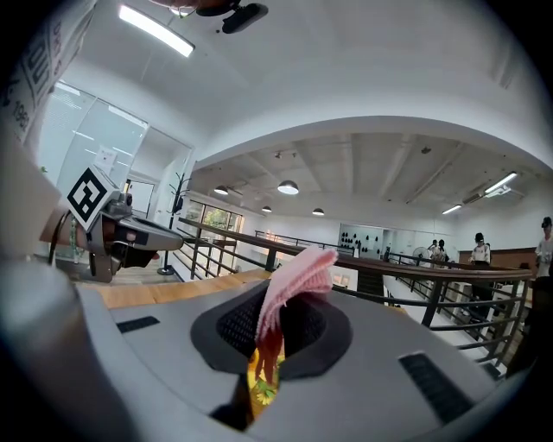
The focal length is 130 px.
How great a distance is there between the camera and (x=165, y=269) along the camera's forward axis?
170.6cm

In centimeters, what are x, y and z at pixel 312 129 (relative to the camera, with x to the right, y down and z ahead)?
(33.4, -84.4, 110.0)

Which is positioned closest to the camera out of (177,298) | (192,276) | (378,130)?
(177,298)

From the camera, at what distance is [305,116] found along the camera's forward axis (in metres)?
1.089

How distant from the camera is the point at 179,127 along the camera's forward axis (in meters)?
1.718

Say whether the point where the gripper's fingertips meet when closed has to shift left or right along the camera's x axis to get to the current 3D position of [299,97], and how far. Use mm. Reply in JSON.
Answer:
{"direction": "right", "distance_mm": 268}

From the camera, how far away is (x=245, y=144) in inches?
59.68

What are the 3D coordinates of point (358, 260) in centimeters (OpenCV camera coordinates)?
(51.2, 27.0, 73.6)

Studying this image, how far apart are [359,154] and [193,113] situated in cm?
394.2

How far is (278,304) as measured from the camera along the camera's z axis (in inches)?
2.98

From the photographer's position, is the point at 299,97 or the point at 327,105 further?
the point at 299,97

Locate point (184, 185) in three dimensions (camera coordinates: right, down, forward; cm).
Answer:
(-157.0, -55.2, 191.6)

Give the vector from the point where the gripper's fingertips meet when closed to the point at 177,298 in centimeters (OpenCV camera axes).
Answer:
(-35.4, 23.8, 25.5)

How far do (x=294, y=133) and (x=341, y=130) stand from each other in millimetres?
468

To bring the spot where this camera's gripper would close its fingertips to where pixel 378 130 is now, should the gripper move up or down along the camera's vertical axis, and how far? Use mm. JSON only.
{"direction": "up", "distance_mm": 821}

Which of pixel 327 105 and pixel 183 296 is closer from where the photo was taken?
pixel 183 296

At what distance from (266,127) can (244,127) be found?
46.9cm

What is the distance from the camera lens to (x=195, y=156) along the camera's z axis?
6.827 feet

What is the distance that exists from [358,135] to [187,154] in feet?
11.731

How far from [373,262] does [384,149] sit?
3.294 metres

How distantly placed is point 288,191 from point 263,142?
165.2 centimetres

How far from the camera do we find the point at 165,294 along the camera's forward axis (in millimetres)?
351

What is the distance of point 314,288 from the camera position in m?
0.076

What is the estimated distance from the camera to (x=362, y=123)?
33.58 inches

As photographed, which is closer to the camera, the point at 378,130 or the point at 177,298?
the point at 177,298

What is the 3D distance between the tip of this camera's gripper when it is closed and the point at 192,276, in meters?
2.114

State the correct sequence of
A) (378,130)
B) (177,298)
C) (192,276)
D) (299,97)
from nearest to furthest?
1. (177,298)
2. (378,130)
3. (299,97)
4. (192,276)
